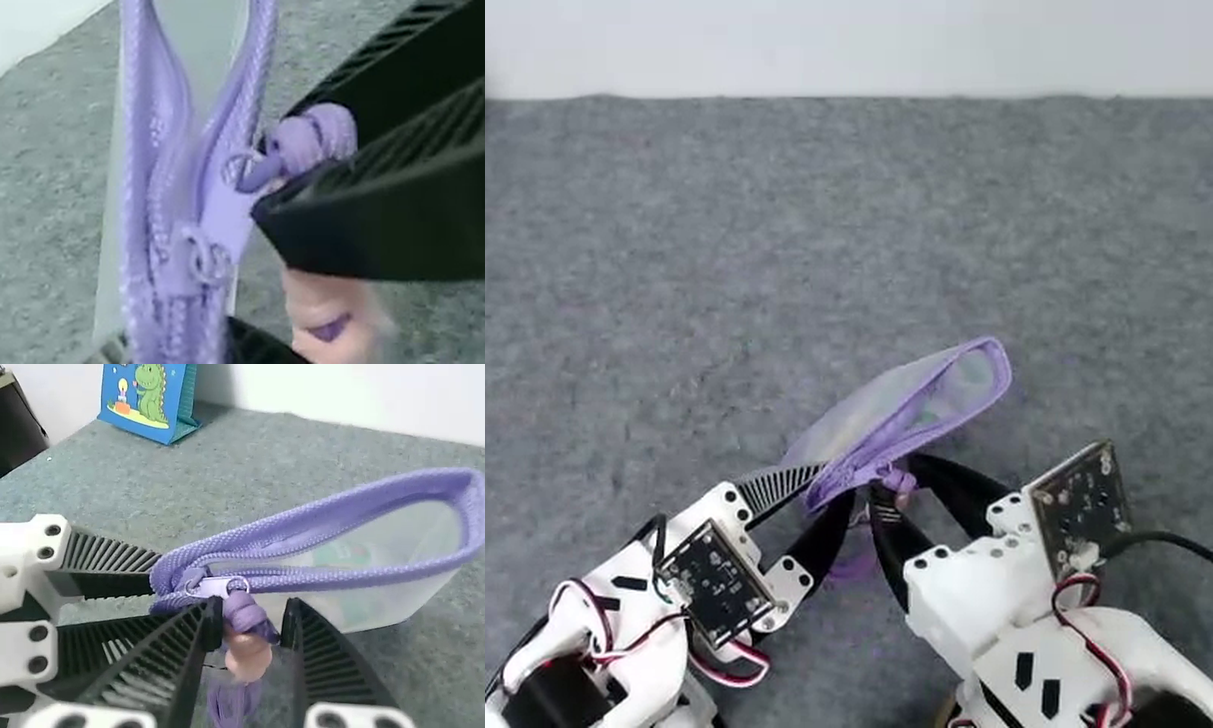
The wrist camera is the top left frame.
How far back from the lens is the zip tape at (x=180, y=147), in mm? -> 129 millimeters
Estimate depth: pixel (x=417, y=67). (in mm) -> 123 millimeters
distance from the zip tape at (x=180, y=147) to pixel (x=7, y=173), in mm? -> 368 millimeters
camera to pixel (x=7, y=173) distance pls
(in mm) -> 470 millimeters
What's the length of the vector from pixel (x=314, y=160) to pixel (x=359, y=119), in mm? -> 20 millimeters
